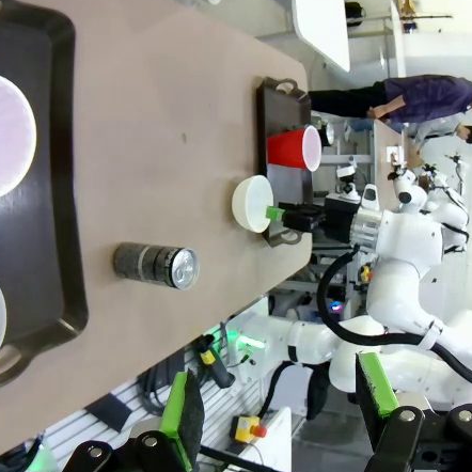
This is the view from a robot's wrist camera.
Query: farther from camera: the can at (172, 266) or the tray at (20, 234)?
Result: The can, I'd say.
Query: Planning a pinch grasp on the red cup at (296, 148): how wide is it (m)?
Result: Around 0.091 m, I'd say.
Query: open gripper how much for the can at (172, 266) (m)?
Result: It's about 0.051 m across.
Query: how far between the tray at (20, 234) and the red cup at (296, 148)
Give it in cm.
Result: I get 69.1 cm.
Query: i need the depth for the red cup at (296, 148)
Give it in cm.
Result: Depth: 94.0 cm.
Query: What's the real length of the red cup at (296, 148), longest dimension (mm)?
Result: Best guess, 141 mm.
